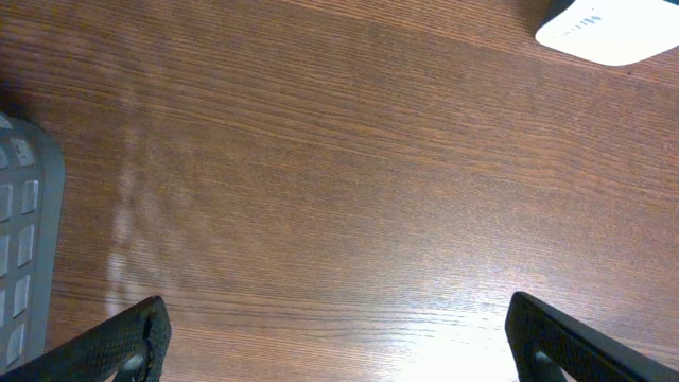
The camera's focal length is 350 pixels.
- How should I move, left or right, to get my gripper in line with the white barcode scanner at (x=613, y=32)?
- right
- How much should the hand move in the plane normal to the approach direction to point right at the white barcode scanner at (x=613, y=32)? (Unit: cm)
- 19.8 centimeters to the right, 6.7 centimeters up
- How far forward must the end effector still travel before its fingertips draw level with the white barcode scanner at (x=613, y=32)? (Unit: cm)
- 20.3 centimeters
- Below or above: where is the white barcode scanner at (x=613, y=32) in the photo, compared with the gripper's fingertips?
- above
